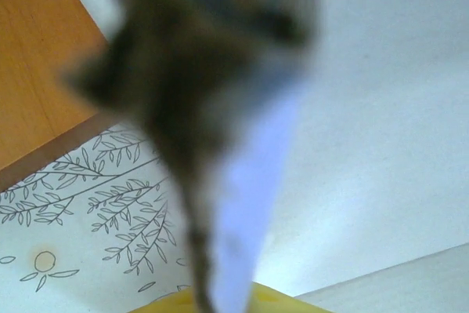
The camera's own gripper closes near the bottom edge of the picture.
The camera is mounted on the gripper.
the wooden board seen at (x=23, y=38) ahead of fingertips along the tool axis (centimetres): 5.8
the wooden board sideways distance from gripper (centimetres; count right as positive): -7.7
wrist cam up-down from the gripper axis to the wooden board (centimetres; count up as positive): 7.2
